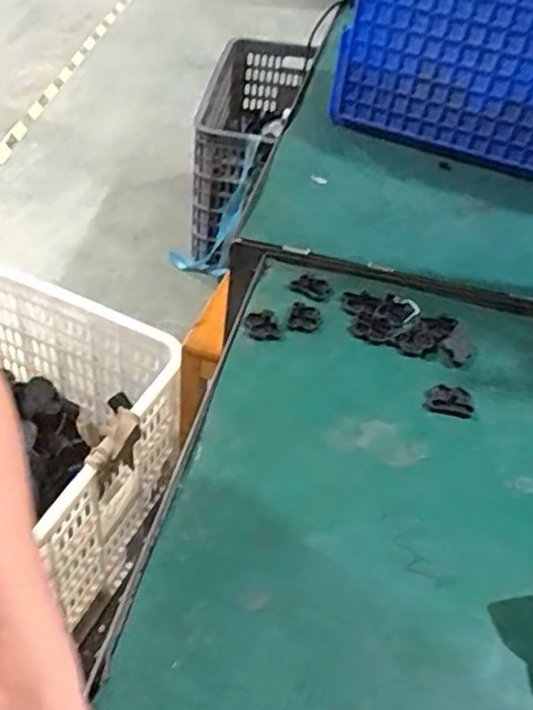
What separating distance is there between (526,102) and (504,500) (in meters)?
0.40

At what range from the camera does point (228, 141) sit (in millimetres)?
1466

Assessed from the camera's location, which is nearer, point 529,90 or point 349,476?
point 349,476

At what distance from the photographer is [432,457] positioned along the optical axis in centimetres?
45.9

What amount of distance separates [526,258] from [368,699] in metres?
0.42

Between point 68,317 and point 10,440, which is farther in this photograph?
point 68,317

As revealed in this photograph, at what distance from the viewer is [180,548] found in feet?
1.26

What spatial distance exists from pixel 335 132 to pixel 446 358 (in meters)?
0.37

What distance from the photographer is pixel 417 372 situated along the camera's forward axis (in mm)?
507

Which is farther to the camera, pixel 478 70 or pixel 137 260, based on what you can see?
pixel 137 260

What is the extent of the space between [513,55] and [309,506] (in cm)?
45.7

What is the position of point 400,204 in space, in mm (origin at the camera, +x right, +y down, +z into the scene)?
(127, -142, 676)

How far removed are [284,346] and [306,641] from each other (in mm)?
222

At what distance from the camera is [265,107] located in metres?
1.83

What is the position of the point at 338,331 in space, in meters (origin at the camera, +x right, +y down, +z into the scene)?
(0.054, -0.017, 0.531)

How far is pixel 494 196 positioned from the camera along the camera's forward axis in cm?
69.7

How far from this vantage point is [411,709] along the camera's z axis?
1.104 feet

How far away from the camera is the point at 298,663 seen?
0.35m

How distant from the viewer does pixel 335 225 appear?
2.156 feet

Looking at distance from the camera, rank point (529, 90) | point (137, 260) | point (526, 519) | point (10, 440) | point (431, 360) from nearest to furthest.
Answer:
1. point (10, 440)
2. point (526, 519)
3. point (431, 360)
4. point (529, 90)
5. point (137, 260)

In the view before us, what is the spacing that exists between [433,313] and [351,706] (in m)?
0.31

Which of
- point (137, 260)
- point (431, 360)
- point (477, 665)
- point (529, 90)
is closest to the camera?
point (477, 665)

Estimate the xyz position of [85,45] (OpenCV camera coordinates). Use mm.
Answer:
(-590, -998, 2224)
